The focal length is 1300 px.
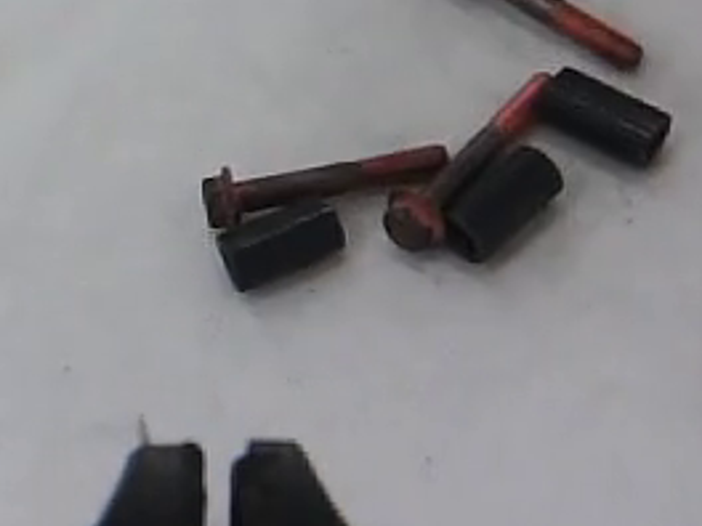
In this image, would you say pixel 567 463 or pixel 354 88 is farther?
pixel 354 88

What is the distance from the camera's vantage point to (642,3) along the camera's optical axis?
0.417 metres

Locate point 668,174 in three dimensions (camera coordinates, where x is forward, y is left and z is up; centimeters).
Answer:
(38.2, -9.0, 2.6)

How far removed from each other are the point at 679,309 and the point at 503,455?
6.4cm

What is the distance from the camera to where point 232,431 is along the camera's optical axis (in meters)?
0.345

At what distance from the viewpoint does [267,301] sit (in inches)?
14.41

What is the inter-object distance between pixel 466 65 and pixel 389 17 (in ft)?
0.105

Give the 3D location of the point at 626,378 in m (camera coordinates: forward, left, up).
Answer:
(0.349, -0.071, -0.030)

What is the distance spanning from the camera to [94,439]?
1.135 feet

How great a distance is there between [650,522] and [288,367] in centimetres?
9.8

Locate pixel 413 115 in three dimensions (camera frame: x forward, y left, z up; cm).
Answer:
(39.9, -1.9, 4.5)

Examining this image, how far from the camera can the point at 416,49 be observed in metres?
0.413

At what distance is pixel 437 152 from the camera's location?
0.381 meters

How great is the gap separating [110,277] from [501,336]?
11.2 centimetres

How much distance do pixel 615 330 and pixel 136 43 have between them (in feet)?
0.589

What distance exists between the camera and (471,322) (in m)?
0.359

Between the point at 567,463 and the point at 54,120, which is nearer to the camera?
the point at 567,463

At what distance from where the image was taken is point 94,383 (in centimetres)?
35.5

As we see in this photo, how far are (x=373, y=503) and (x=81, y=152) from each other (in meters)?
0.146

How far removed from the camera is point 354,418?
1.133 ft

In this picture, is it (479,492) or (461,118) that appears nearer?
(479,492)
